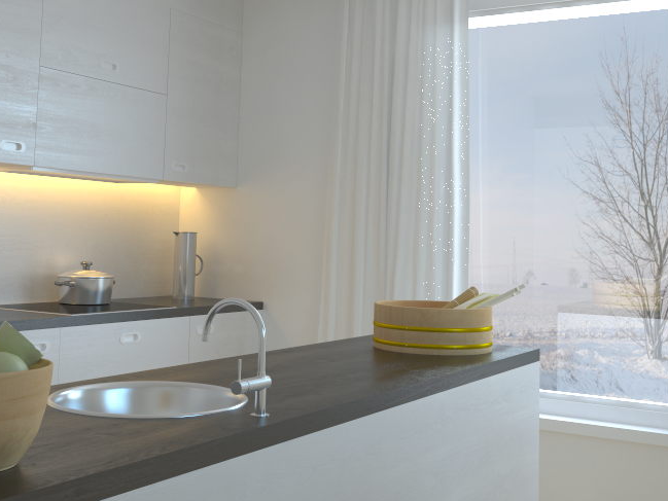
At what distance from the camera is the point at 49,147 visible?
12.4 feet

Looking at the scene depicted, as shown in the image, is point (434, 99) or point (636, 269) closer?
point (636, 269)

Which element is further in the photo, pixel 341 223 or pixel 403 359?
pixel 341 223

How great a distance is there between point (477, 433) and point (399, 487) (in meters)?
0.48

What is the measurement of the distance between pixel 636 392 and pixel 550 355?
39 centimetres

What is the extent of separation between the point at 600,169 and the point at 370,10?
1361 millimetres

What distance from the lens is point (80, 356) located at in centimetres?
371

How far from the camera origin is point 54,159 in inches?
149

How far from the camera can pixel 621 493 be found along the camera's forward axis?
3.91m

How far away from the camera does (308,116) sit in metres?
4.68

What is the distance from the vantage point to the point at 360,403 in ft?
6.45

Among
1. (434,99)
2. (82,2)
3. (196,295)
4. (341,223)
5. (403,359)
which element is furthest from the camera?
(196,295)

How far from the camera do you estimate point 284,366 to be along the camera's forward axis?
2410 millimetres

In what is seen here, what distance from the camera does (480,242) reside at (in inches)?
170

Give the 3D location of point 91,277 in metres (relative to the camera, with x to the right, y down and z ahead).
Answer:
(-1.11, 0.12, 4.17)

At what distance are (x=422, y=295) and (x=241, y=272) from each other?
1113 mm

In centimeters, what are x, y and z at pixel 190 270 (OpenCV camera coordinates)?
(-76, 10, 483)

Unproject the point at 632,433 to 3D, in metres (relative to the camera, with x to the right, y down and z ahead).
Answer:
(1.22, 0.74, 3.84)

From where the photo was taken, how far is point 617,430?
387 centimetres

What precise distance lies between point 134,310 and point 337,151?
127 centimetres

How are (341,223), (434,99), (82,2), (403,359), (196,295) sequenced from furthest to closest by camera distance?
(196,295)
(341,223)
(434,99)
(82,2)
(403,359)

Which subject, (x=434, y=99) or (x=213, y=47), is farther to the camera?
(x=213, y=47)

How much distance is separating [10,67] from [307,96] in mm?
1609
